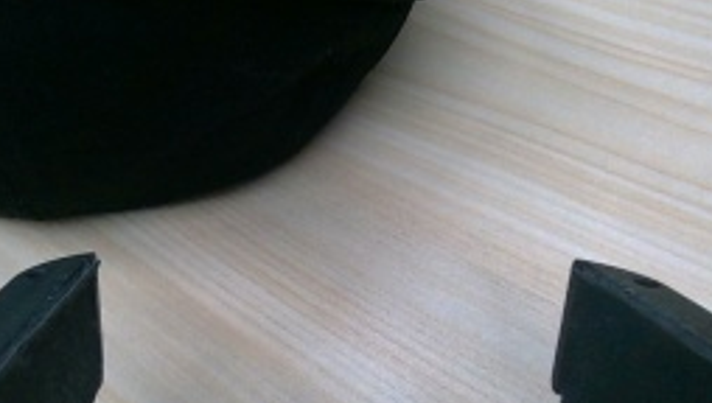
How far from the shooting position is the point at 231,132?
0.449 ft

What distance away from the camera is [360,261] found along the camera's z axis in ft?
0.473

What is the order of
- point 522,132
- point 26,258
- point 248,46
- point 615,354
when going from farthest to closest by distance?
point 522,132 > point 26,258 > point 248,46 > point 615,354

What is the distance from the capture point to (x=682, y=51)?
191 millimetres

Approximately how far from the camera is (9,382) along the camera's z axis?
0.061 meters

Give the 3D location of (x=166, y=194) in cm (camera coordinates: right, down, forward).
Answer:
(-4.7, -0.2, 14.9)

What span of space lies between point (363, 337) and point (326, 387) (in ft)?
0.046

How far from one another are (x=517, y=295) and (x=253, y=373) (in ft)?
0.197

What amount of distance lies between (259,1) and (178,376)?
0.078 meters

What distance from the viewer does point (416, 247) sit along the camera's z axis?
147 mm

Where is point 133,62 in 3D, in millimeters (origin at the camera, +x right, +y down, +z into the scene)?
(-42, -26, 111)

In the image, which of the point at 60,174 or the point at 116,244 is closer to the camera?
the point at 60,174

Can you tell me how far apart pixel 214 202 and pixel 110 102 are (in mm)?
46

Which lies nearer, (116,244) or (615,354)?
(615,354)

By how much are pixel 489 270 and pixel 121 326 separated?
0.278ft

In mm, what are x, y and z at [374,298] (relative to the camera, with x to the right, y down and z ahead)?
(4, 22, 138)

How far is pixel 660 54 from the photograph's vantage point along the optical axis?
191 mm

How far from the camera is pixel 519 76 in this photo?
185mm

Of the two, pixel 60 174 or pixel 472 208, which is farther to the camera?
pixel 472 208

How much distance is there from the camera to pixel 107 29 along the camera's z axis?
0.105 m

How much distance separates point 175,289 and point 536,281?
0.270 ft

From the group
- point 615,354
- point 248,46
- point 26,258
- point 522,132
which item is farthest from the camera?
point 522,132

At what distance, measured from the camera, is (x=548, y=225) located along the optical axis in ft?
0.496
